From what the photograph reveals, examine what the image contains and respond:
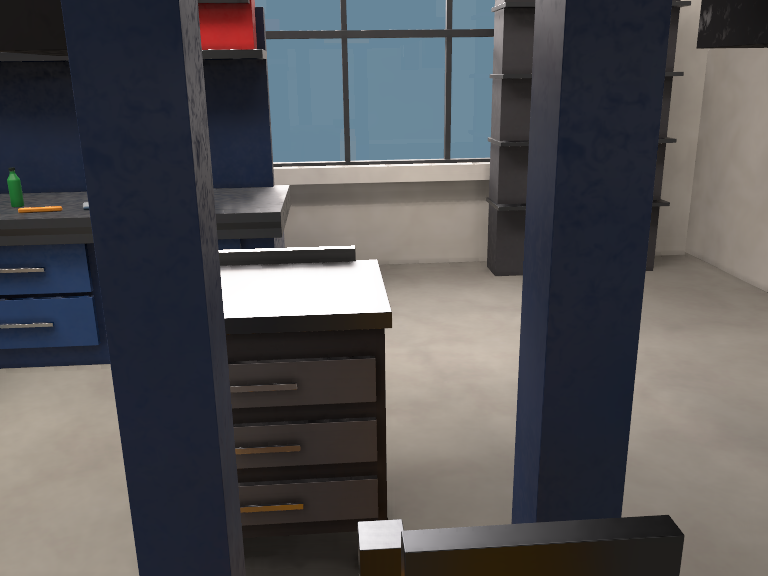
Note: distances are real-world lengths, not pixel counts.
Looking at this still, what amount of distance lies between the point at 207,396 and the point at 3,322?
10.086ft

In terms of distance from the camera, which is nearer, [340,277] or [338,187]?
[340,277]

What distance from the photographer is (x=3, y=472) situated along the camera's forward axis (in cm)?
289.8

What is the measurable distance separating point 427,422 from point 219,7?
8.678ft

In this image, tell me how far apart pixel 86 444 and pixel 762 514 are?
9.034 ft

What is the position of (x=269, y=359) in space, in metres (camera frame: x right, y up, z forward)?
(-0.333, -0.208, 2.043)

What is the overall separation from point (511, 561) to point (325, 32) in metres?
5.020

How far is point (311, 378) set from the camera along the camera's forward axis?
204.9 centimetres

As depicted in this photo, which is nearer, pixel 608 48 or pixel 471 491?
pixel 608 48

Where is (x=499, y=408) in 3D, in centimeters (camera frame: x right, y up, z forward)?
(55.7, -58.2, 339.2)

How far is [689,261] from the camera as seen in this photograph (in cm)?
595.3

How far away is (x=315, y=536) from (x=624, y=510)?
3.725 feet

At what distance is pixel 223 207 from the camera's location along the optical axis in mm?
3873

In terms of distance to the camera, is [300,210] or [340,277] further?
[300,210]

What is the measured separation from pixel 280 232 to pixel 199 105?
252.2 centimetres

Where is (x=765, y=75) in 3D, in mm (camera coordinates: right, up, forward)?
(2730, 1520, 5028)

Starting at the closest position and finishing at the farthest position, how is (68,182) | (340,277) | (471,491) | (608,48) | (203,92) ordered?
1. (608,48)
2. (203,92)
3. (340,277)
4. (471,491)
5. (68,182)

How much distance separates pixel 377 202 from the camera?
5.823 m

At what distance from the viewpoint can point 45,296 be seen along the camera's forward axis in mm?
3839

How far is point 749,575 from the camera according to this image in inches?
88.57

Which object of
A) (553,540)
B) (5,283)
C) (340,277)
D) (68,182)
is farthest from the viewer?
(68,182)

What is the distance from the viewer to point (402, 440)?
10.196ft

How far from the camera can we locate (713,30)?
2291 millimetres
